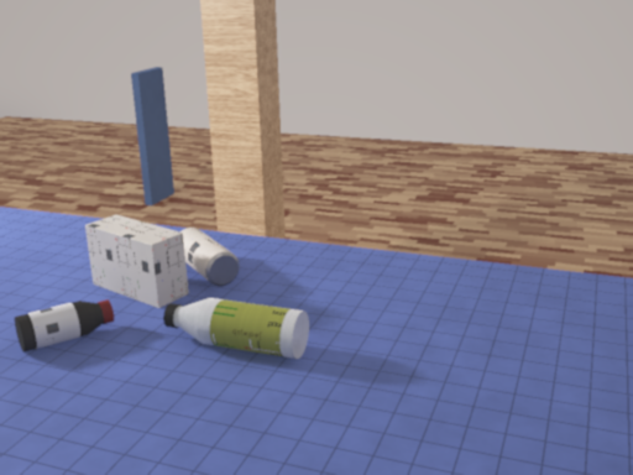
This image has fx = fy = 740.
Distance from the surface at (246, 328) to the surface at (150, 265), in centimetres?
roughly 20.7 centimeters
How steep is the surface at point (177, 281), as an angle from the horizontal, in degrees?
roughly 90°
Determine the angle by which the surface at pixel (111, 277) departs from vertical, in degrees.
roughly 0°
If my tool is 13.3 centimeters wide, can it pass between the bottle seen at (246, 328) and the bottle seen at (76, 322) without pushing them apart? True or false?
false
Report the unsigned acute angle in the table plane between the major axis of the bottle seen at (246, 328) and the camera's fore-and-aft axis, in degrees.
roughly 70°
